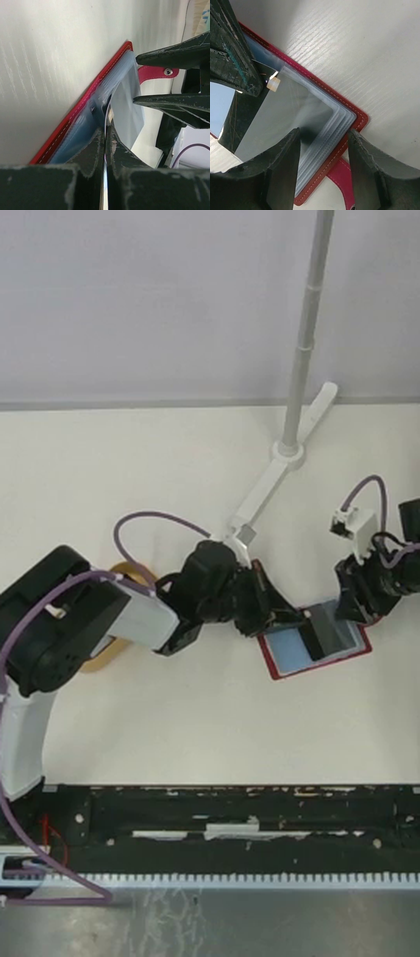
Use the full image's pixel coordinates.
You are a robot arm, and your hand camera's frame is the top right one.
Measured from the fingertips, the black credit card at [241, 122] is 7.2 centimeters away.
